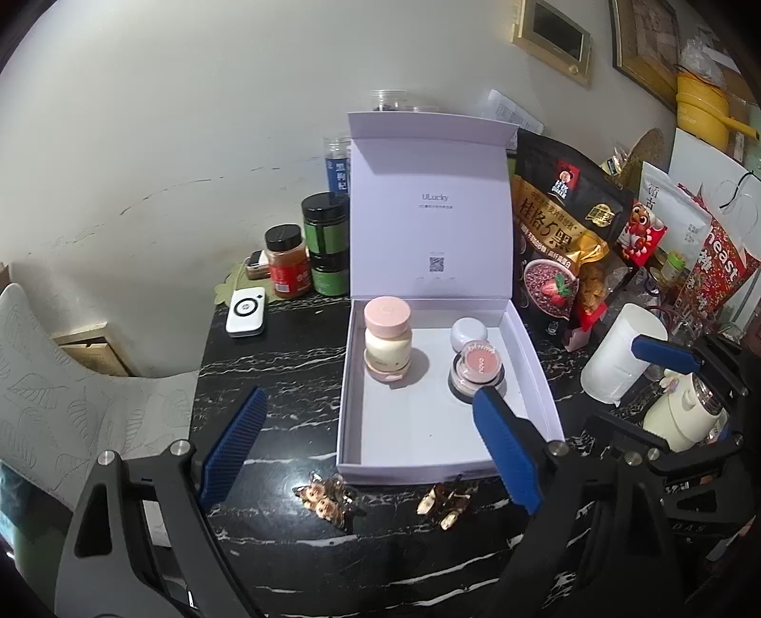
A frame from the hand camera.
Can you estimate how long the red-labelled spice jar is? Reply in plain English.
Around 4.7 inches, longest side.
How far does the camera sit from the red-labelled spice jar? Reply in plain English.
Its depth is about 16.7 inches.
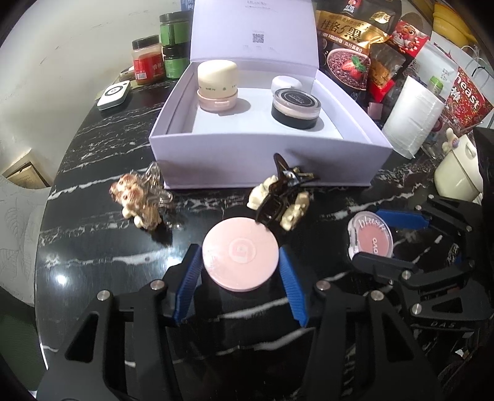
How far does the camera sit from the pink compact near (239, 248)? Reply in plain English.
Its depth is about 4.6 inches.
